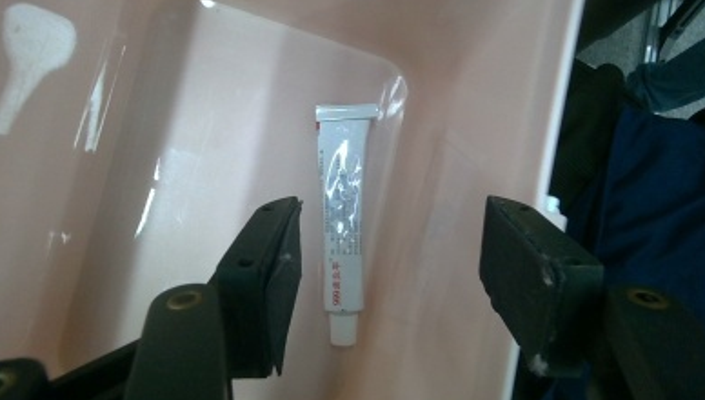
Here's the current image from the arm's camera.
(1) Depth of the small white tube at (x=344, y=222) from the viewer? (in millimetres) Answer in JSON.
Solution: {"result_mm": 213}
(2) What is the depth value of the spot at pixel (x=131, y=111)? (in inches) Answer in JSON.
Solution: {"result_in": 7.7}
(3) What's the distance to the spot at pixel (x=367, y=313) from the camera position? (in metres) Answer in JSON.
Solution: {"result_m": 0.219}
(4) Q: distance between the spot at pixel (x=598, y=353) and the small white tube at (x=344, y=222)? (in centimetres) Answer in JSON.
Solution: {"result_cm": 15.4}
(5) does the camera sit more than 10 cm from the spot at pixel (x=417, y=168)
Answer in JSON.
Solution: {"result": true}
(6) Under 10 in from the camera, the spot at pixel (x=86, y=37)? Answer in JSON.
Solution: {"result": true}
